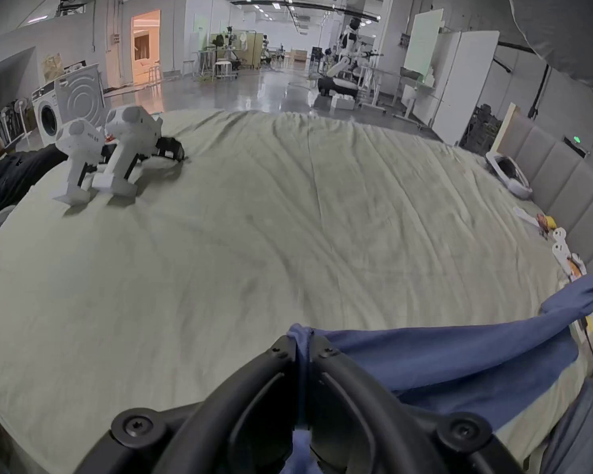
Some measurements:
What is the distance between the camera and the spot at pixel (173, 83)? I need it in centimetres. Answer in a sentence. The photo places the spot at pixel (173, 83) at a depth of 400.0cm.
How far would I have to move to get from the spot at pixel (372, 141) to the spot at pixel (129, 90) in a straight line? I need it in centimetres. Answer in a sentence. The real-world distance between the spot at pixel (372, 141) and the spot at pixel (129, 90) is approximately 632.8cm.
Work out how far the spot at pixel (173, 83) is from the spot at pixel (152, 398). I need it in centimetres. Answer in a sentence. The direct distance between the spot at pixel (173, 83) and the spot at pixel (152, 398) works out to 600.2cm.
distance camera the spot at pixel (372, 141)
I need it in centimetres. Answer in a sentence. Along the camera's viewing axis, the spot at pixel (372, 141) is 70.5cm out.
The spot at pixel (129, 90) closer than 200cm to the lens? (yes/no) No.
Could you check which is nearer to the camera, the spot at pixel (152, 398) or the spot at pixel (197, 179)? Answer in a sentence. Of the spot at pixel (152, 398) and the spot at pixel (197, 179), the shallower in depth is the spot at pixel (152, 398).
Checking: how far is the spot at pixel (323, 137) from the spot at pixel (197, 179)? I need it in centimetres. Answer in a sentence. In the real scene, the spot at pixel (323, 137) and the spot at pixel (197, 179) are separated by 41.8cm, point to point.
